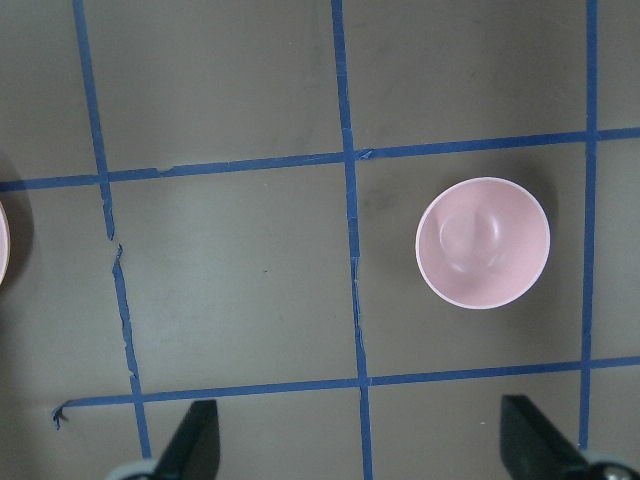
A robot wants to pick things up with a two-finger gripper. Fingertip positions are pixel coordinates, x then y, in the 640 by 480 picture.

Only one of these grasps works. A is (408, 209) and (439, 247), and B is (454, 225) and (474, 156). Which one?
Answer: B

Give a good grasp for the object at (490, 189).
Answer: [[483, 222], [512, 173]]

